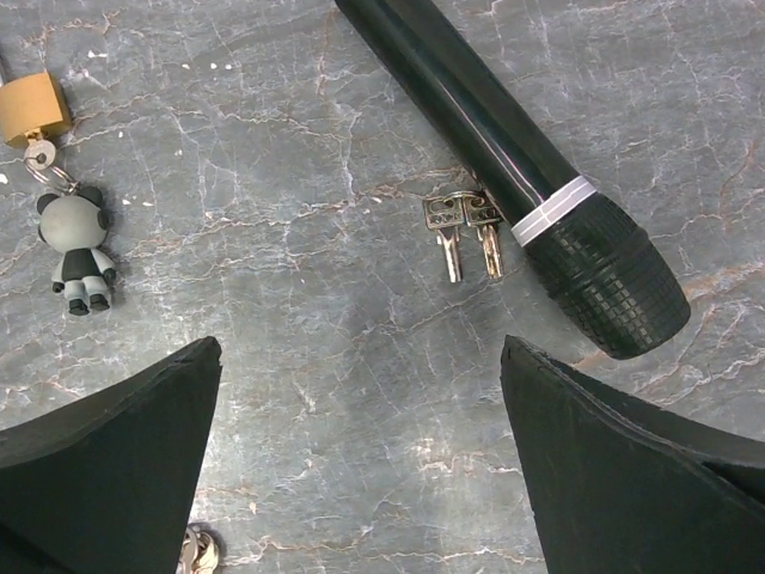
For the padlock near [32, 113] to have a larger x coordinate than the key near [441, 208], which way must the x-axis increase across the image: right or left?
Left
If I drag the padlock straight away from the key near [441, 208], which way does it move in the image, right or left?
Left
